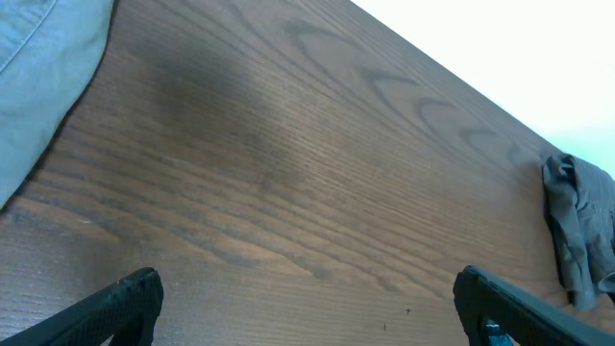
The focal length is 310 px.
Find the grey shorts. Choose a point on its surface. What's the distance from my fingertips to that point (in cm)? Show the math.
Where the fingertips would meet: at (307, 283), depth ~ 9.5 cm
Grey shorts: at (581, 231), depth ~ 54.5 cm
Ahead = object depth - fingertip depth = 54.5 - 9.5 = 45.0 cm
Right of the fingertips ~ 48.0 cm
Down from the fingertips ~ 6.9 cm
Straight-line distance = sqrt(ahead**2 + right**2 + down**2) = sqrt(45.0**2 + 48.0**2 + 6.9**2) = 66.2 cm
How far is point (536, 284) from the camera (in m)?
0.514
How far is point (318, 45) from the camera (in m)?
0.365
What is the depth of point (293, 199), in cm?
30.0
